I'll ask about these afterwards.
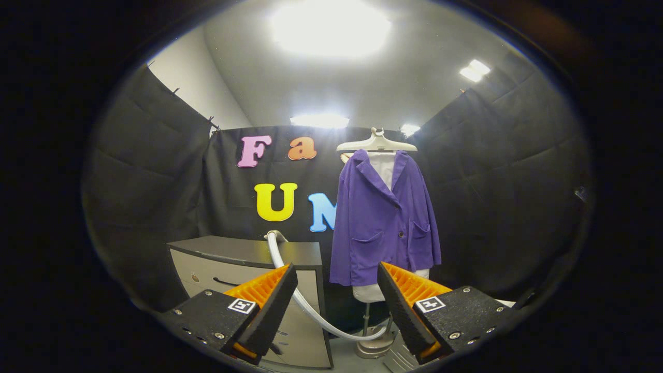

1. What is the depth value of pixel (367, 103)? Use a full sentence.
Relative to the camera, pixel (367, 103) sits at a depth of 244.4 cm.
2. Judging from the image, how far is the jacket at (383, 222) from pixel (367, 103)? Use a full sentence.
The actual distance between the jacket at (383, 222) and pixel (367, 103) is close to 264.1 cm.
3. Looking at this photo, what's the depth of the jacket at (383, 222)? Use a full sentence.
From the viewpoint of this photo, the jacket at (383, 222) is 59.6 cm away.
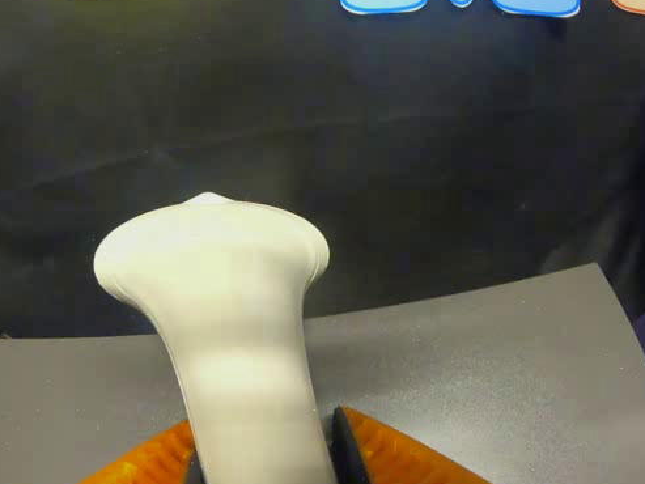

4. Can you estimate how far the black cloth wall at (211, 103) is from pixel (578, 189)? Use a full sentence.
From pixel (578, 189) to the black cloth wall at (211, 103) it is 72.9 cm.
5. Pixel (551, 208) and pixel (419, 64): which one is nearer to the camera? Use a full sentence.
Looking at pixel (551, 208) and pixel (419, 64), the camera sits closer to pixel (419, 64).
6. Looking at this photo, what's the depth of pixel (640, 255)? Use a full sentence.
In this image, the depth of pixel (640, 255) is roughly 80.1 cm.
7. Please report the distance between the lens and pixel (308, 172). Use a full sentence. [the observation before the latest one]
Pixel (308, 172) is at a depth of 123.3 cm.
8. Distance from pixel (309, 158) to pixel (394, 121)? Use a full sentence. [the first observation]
The distance separating pixel (394, 121) and pixel (309, 158) is roughly 266.1 cm.
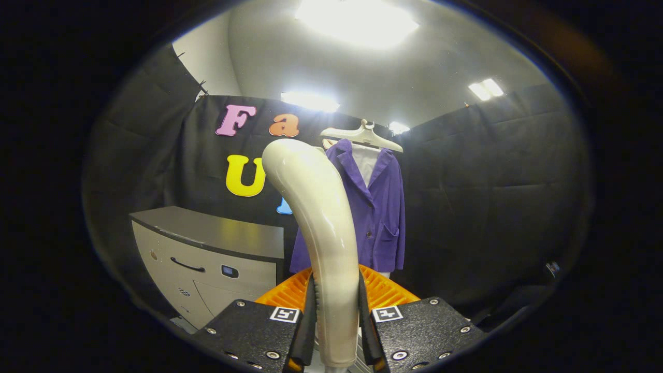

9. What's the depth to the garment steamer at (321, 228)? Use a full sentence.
The depth of the garment steamer at (321, 228) is 11.2 cm.
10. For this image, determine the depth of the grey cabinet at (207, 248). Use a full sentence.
Measured from the camera, the grey cabinet at (207, 248) is 29.3 cm away.
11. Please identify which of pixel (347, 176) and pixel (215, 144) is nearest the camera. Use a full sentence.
Of pixel (347, 176) and pixel (215, 144), nearest the camera position is pixel (347, 176).
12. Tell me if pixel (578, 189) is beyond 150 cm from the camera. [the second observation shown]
no
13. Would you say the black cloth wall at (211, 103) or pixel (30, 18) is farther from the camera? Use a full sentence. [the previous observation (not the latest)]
Of the black cloth wall at (211, 103) and pixel (30, 18), the one farther from the camera is the black cloth wall at (211, 103).
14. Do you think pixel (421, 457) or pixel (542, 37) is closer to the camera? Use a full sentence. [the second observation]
Measured from the camera, the closer of pixel (421, 457) and pixel (542, 37) is pixel (421, 457).
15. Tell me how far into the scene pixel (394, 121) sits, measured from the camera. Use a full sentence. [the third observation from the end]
The camera's distance to pixel (394, 121) comes out to 304.0 cm.
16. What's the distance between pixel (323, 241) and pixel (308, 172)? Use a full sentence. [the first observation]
A string stretched from pixel (323, 241) to pixel (308, 172) would measure 57.9 cm.
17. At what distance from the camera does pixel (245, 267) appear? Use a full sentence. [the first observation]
The depth at pixel (245, 267) is 35.5 cm.
